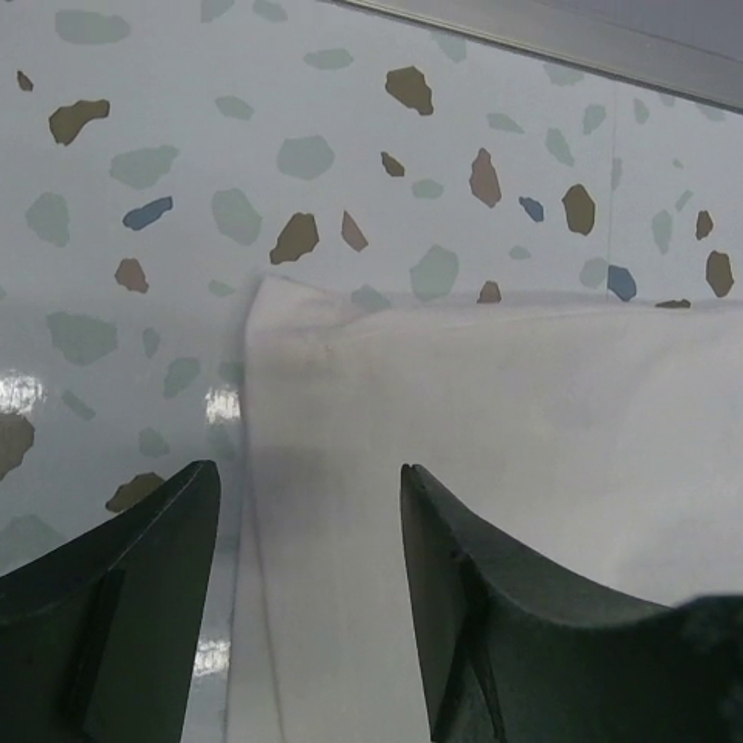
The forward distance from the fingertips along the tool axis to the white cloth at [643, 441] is 0.054 meters.
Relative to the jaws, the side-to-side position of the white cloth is 0.125 meters right.
